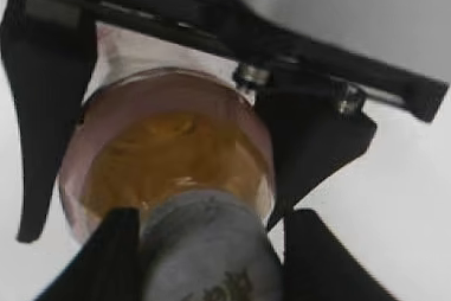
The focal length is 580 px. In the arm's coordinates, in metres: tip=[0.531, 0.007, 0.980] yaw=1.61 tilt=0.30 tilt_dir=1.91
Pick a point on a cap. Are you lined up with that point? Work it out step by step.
Cap: pixel (211, 277)
Going straight down, the gripper lands at: (213, 257)
Gap right in the image ≈ -0.004 m
Gap up in the image ≈ 0.003 m
Image right, in the arm's axes = (cos(yaw), sin(yaw)) = (cos(1.61), sin(1.61)) = (-0.039, 0.999)
Image up, in the arm's axes = (-sin(yaw), cos(yaw)) = (-0.999, -0.039)
Move = gap right * image right + gap up * image up = -0.004 * (-0.039, 0.999) + 0.003 * (-0.999, -0.039) = (-0.003, -0.004) m
Goal = tip + move = (0.531, 0.007) + (-0.003, -0.004) = (0.528, 0.003) m
Length of the move = sqrt((-0.003)^2 + (-0.004)^2) = 0.005 m
Lined up (within 0.02 m)? 0.005 < 0.02, so yes
